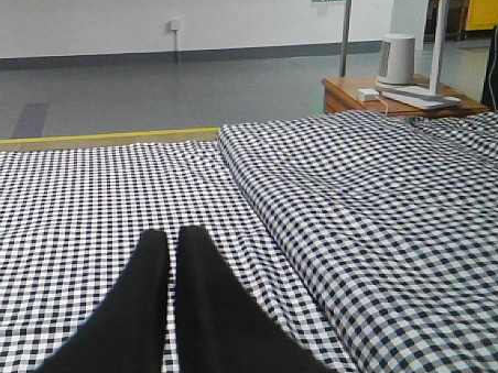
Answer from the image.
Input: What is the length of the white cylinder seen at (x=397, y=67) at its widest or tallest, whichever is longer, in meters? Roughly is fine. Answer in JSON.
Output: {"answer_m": 0.19}
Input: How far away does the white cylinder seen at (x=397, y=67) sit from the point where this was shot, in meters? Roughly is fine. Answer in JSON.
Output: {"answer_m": 1.97}
